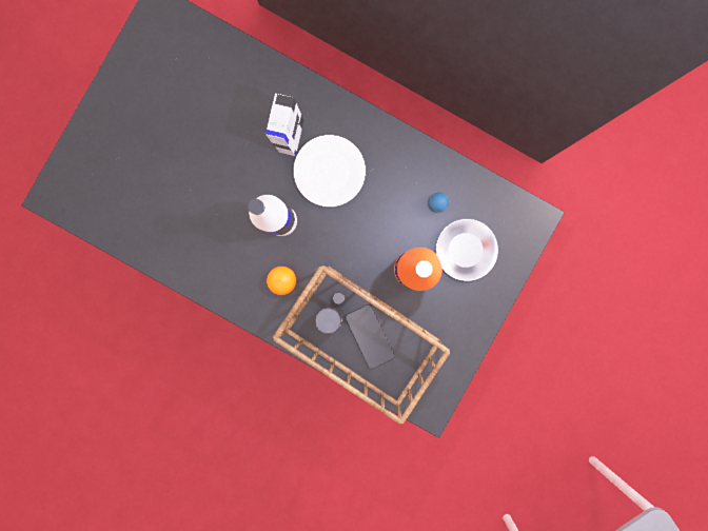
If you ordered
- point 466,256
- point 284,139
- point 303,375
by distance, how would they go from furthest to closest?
point 303,375
point 466,256
point 284,139

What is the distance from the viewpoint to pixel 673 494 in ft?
6.46

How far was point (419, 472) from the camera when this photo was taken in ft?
6.56

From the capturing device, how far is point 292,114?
1.20m

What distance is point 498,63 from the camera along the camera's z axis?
1.45m

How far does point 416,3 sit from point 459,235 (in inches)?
23.79

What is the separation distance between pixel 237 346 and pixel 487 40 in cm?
132.3

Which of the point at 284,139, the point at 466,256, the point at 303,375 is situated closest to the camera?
the point at 284,139

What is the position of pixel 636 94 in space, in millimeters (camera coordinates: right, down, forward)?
(649, -393, 1229)

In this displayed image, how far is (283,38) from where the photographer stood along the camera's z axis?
202.7 cm

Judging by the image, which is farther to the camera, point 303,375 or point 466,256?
point 303,375

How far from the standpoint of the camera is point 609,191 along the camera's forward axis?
1.99m

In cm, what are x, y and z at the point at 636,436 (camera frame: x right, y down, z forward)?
(104.2, 63.1, 197.4)

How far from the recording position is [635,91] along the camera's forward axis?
47.99 inches

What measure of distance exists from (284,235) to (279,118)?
29.5 cm

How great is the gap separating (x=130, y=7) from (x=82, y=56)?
0.25 m

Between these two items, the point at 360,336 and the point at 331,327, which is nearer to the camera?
the point at 331,327

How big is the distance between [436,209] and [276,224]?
39.2 cm

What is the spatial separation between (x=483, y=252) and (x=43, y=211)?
1079 mm

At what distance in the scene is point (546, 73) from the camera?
4.469 ft

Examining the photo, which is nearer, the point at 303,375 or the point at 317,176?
the point at 317,176

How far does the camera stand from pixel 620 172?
1.98m

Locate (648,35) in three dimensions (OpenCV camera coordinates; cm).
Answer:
(56.2, -43.9, 102.1)
